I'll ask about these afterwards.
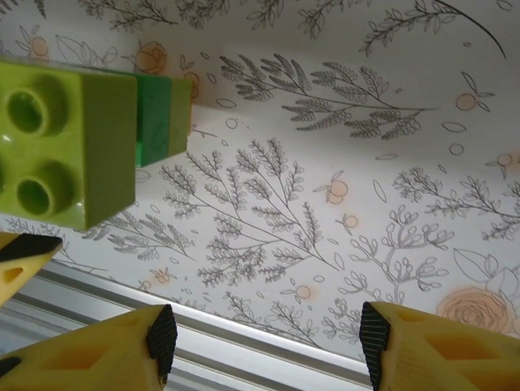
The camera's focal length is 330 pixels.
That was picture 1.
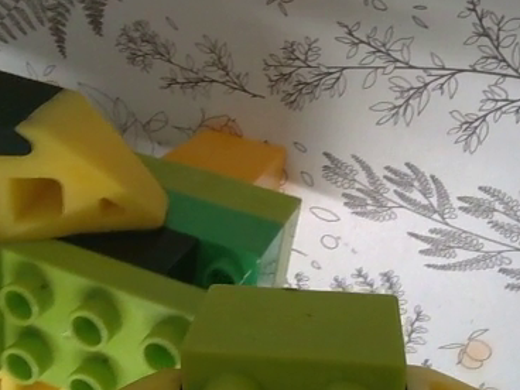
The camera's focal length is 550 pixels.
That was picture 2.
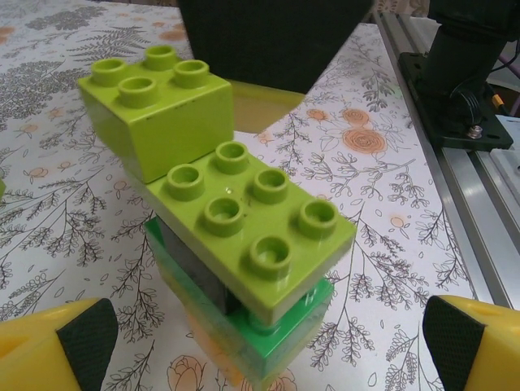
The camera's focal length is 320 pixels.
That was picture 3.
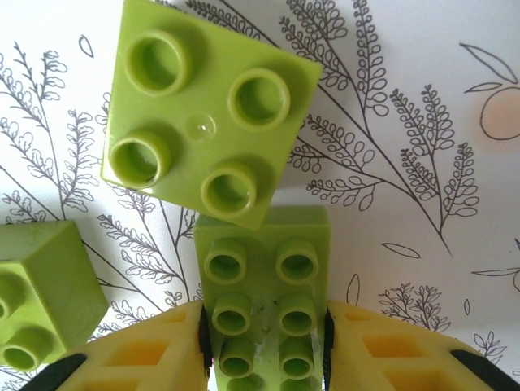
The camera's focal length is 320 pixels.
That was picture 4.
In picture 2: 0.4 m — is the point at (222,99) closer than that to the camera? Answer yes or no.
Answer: yes
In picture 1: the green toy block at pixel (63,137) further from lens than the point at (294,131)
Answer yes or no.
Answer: no
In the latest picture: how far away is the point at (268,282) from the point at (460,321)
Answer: 0.06 m
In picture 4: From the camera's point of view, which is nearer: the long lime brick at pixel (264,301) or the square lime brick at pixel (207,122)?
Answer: the square lime brick
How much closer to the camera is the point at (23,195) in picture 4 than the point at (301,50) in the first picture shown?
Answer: 0.08 m
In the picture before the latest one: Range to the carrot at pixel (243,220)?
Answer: 0.07 m
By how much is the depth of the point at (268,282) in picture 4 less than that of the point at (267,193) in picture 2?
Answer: 0.08 m
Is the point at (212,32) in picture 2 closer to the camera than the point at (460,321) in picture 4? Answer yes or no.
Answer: no
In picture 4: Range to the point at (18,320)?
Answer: 0.07 m
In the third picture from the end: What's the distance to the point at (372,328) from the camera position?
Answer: 0.08 m
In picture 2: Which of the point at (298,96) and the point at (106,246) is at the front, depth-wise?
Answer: the point at (106,246)
